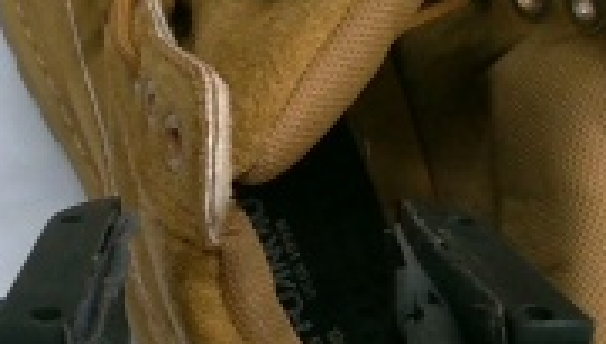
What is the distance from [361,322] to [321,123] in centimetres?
11.0

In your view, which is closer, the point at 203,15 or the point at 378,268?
the point at 203,15

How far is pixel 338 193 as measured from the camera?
213 mm

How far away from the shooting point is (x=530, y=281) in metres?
0.09

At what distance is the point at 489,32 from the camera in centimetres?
16.6

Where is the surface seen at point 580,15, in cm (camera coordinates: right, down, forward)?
(4.9, -2.8, 14.1)

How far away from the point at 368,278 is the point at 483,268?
4.84 inches

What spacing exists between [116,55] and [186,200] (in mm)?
59

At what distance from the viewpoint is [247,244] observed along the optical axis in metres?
0.12

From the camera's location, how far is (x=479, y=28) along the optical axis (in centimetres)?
16.8

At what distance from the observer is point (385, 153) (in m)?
0.21

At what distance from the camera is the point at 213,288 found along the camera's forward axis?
0.12m

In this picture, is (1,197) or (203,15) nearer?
(203,15)

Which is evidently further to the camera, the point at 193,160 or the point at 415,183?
the point at 415,183

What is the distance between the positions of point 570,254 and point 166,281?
75 mm

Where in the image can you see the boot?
(358, 18)

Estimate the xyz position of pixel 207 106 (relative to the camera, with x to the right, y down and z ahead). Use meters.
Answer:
(-0.014, -0.009, 0.106)

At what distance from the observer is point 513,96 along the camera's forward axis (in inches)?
6.05
